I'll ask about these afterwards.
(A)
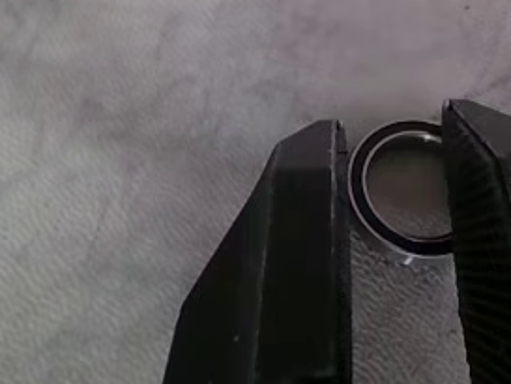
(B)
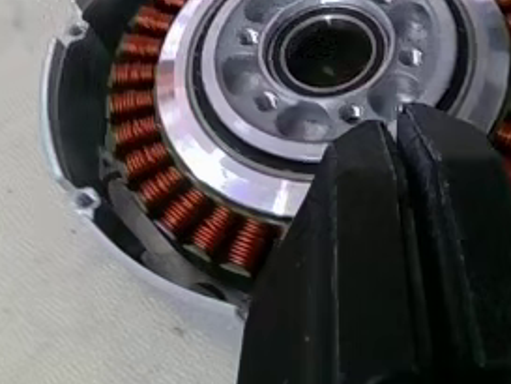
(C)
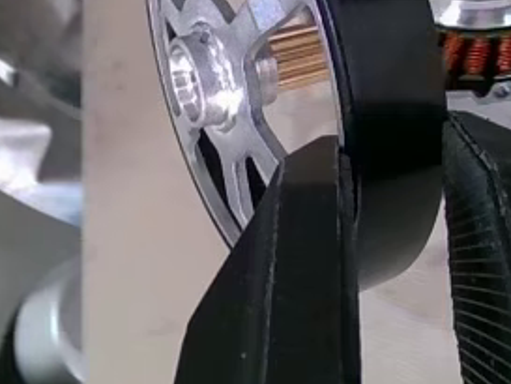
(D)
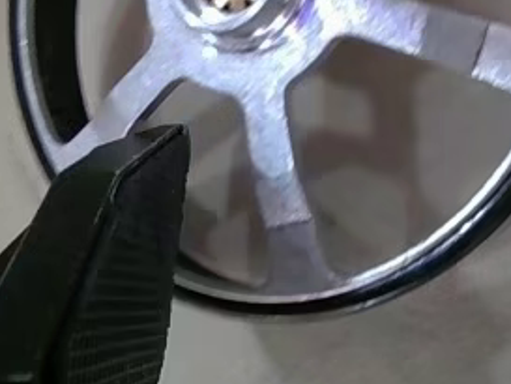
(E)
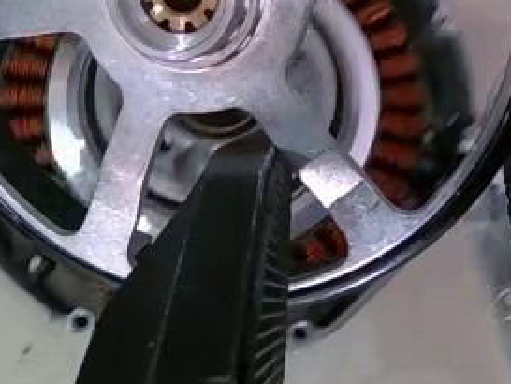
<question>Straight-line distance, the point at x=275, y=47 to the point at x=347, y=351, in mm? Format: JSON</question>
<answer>{"answer_mm": 72}</answer>
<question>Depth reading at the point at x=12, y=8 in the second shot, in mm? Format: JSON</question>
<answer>{"answer_mm": 182}</answer>
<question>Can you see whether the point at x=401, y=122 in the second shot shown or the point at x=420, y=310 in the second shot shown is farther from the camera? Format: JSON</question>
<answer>{"answer": "point at x=401, y=122 in the second shot shown"}</answer>
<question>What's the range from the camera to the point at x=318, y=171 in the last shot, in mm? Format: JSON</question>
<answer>{"answer_mm": 93}</answer>
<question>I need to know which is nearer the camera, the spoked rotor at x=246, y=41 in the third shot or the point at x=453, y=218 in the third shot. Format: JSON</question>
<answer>{"answer": "point at x=453, y=218 in the third shot"}</answer>
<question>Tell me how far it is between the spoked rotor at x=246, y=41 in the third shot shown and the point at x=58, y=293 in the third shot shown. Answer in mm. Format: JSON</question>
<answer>{"answer_mm": 283}</answer>
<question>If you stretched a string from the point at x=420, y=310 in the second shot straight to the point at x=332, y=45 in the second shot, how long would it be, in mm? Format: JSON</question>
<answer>{"answer_mm": 72}</answer>
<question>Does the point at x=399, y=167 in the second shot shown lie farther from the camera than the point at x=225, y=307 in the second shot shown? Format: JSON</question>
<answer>{"answer": false}</answer>
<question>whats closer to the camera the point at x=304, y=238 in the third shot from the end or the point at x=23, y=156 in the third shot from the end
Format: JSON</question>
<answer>{"answer": "point at x=304, y=238 in the third shot from the end"}</answer>
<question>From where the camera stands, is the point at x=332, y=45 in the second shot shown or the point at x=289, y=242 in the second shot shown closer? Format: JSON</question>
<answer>{"answer": "point at x=289, y=242 in the second shot shown"}</answer>
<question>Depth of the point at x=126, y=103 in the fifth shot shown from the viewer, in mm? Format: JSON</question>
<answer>{"answer_mm": 95}</answer>
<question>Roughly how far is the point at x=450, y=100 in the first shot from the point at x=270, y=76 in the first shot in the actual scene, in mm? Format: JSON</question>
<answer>{"answer_mm": 27}</answer>
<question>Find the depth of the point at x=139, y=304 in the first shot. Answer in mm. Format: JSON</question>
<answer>{"answer_mm": 103}</answer>
